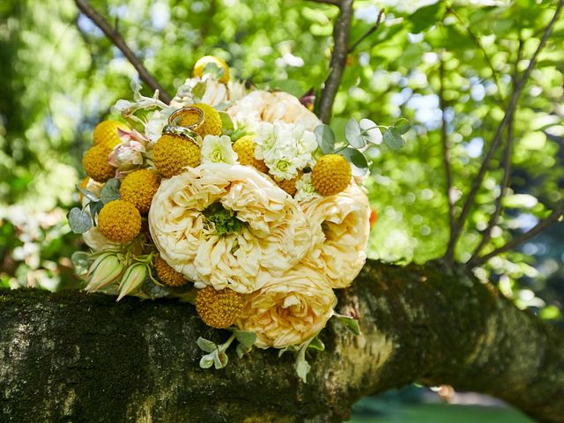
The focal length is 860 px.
At what distance from the camera does the cream rose at x=226, y=249 appear?
Answer: about 51.0 centimeters
At what distance from the camera does the pair of rings appear?
Answer: about 51.0 centimeters
At what distance from the camera does the yellow craspedia ball at x=174, y=154 appear?
Answer: about 50.3 centimeters
At what distance from the camera does pixel x=300, y=185 appear?
Answer: about 53.7 centimeters
At what distance from the camera does the bridal bouquet appear?
Answer: about 51.2 centimeters
At what distance from the camera does the eucalyptus sprig at x=360, y=139 appear?
Answer: about 54.8 centimeters
Can you tell how far the tree branch at x=506, y=168 is from the camera?
Answer: about 76.3 centimeters
